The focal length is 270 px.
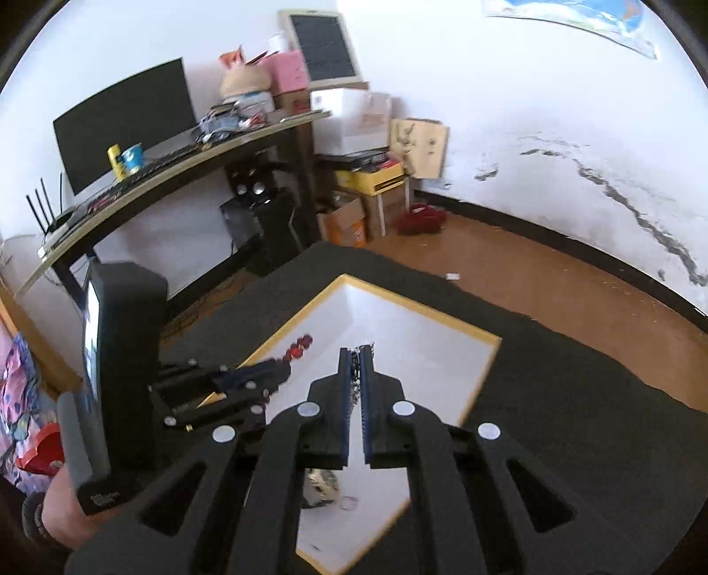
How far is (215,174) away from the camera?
1.108 metres

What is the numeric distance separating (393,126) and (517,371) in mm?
1502

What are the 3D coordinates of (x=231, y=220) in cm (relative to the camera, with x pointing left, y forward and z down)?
(59.4, 116.5, -33.5)

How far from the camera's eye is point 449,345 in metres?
0.341

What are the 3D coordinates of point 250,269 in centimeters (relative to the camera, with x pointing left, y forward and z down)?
(57.4, 139.3, -11.5)

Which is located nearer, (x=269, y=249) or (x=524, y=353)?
(x=524, y=353)

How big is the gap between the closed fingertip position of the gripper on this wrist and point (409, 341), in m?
0.283

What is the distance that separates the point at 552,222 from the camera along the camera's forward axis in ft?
3.851

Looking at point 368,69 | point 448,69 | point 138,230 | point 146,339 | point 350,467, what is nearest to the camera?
point 146,339

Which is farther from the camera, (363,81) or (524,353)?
(363,81)

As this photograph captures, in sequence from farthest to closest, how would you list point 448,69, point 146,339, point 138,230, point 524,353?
point 448,69 → point 138,230 → point 524,353 → point 146,339

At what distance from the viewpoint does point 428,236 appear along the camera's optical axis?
145.6 centimetres

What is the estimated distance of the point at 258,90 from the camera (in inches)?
35.19

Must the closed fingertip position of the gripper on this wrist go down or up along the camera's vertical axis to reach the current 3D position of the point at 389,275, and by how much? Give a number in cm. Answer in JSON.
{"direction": "up", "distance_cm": 6.7}

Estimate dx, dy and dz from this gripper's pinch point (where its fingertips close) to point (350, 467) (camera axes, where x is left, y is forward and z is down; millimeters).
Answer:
(8, 161, 188)

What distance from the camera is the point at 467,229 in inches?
57.60

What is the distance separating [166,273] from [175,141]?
2.168 feet

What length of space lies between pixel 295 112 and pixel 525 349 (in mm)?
1378

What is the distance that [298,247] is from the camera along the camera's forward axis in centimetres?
124.0

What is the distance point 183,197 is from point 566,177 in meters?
1.894

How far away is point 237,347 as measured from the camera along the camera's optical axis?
46.3 cm

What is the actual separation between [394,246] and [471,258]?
0.412m

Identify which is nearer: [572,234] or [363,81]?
[572,234]

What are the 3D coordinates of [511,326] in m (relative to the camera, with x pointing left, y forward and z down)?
(-0.273, 0.420, 0.063)

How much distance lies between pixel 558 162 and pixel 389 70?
110.2 centimetres

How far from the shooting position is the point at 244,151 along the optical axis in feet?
2.330

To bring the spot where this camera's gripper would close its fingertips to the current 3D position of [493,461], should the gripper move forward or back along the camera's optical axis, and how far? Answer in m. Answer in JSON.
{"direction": "back", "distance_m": 0.079}
